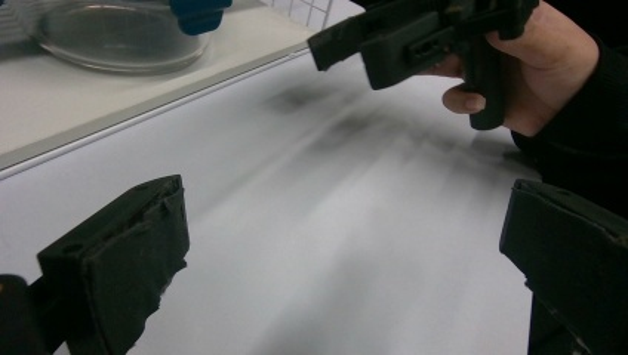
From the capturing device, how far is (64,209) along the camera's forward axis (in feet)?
0.53

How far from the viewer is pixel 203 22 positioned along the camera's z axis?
0.690 feet

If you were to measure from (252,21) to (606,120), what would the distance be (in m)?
0.32

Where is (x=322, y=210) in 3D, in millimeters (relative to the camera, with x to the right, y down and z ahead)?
(5, 21, 207)

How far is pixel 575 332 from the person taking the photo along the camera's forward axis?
6.8 cm

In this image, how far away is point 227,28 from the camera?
30.9 centimetres

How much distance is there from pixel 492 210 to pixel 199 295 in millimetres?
222

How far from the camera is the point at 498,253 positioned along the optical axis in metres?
0.22

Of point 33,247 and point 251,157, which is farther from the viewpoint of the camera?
point 251,157

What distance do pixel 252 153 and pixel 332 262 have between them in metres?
0.10

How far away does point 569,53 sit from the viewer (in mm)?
209

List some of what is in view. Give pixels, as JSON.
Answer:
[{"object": "glass bowl", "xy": [122, 37]}]

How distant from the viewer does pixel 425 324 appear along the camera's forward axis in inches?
6.76

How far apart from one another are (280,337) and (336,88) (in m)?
0.24

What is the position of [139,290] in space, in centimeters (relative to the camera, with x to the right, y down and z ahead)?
(-3.5, 2.3, 6.5)

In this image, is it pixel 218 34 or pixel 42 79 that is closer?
pixel 42 79

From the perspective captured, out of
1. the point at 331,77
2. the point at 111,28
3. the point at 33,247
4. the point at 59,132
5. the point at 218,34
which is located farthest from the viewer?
the point at 331,77

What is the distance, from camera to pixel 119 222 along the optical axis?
0.200 ft
